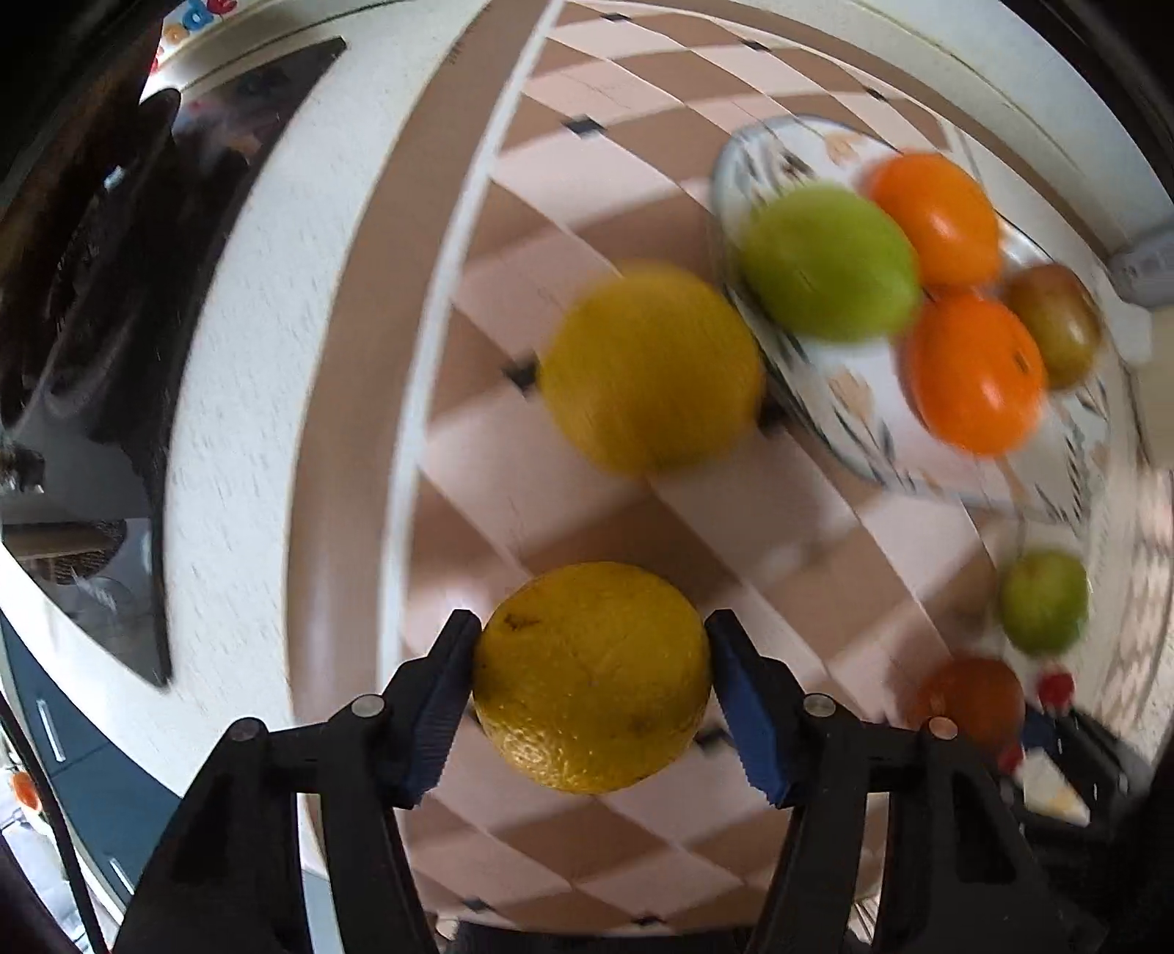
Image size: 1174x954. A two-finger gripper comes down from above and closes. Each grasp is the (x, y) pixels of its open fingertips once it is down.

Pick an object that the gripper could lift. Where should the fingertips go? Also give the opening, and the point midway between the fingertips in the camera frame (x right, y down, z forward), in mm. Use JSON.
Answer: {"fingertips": [[533, 324], [756, 458]], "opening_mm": 75, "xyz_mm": [16, -30, 123]}

